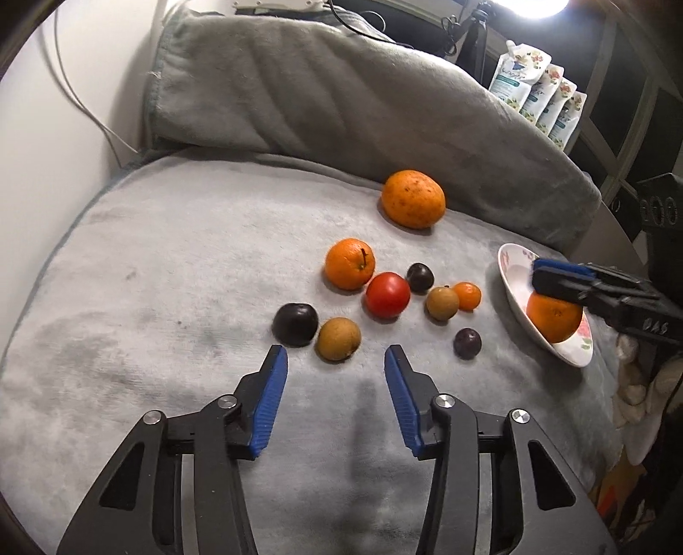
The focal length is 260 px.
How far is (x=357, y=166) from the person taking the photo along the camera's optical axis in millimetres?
314

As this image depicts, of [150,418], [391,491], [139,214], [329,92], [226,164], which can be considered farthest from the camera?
[226,164]

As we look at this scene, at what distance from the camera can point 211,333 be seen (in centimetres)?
13.7

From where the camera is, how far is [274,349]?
11.3cm

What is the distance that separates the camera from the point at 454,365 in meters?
0.168

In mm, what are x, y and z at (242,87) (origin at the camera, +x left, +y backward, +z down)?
(108, -225, -225)

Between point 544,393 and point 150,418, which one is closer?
point 150,418

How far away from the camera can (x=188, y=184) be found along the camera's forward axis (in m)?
0.227

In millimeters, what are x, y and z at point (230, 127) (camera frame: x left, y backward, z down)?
(124, -251, -183)

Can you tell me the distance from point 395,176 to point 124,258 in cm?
27.1

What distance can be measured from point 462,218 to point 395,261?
19.1 cm

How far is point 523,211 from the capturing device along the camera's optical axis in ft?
1.215

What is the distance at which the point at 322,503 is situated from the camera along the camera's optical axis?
90mm

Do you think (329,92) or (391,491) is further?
(329,92)

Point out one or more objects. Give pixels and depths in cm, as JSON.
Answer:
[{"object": "floral plate", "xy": [512, 273], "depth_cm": 26.5}, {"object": "small tangerine", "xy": [468, 295], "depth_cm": 20.7}, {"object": "brown round fruit", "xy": [338, 338], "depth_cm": 14.2}, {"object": "grey blanket", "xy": [171, 273], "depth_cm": 15.5}, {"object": "dark plum", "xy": [296, 324], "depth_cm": 14.4}, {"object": "large orange", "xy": [413, 199], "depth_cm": 24.8}]

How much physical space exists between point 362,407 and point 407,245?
0.564 feet

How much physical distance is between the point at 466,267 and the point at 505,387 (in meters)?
0.140

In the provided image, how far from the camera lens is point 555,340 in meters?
0.180
